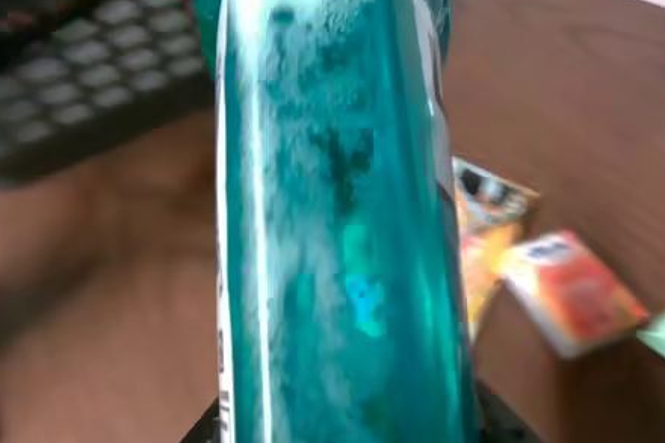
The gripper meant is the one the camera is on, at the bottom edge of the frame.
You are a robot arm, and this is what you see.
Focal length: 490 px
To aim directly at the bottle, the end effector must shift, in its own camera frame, up.
